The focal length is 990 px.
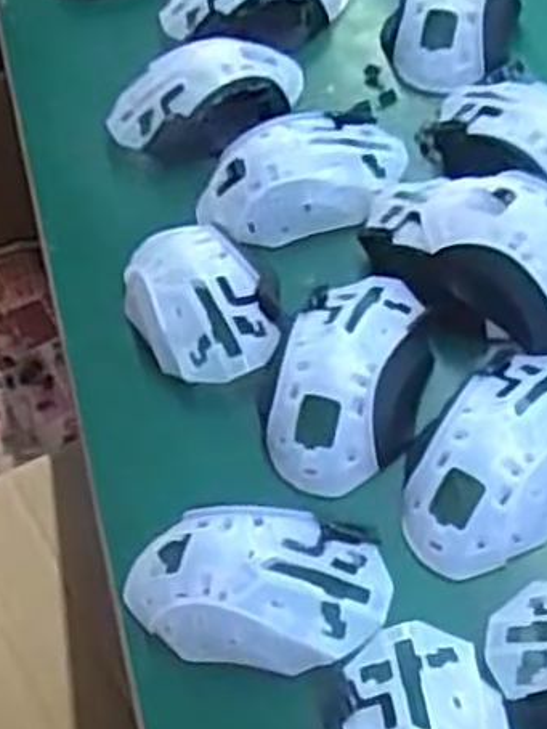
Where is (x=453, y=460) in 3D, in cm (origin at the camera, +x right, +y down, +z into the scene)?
(7.7, 4.0, 42.0)

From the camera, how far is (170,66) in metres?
0.610

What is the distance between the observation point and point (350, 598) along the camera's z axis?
40.2cm

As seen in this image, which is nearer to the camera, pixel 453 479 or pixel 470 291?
pixel 453 479

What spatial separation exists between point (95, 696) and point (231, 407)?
19.9 centimetres

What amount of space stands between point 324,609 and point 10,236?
2.018ft

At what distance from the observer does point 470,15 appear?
0.605 metres

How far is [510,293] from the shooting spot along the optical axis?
0.464 m

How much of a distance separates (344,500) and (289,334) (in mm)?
83

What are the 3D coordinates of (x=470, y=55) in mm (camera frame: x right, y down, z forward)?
(117, -178, 606)

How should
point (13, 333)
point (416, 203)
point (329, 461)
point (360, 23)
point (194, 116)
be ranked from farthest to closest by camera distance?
point (13, 333)
point (360, 23)
point (194, 116)
point (416, 203)
point (329, 461)

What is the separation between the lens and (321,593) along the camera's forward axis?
1.308ft

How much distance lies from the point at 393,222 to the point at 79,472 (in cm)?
23.3

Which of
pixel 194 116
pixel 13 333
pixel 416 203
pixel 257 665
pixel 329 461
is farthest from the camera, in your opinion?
pixel 13 333

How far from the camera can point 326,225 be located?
55.3 cm

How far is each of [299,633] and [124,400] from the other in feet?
0.610

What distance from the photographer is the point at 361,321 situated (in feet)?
1.562

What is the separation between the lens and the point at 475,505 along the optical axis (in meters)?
0.410

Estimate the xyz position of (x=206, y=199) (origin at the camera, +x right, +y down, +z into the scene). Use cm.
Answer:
(-3.5, -8.7, 56.6)

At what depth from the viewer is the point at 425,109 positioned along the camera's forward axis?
1.983 feet

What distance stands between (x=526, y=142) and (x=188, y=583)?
28.9 centimetres

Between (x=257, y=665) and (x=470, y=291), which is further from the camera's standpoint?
(x=470, y=291)

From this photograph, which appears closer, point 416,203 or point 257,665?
point 257,665
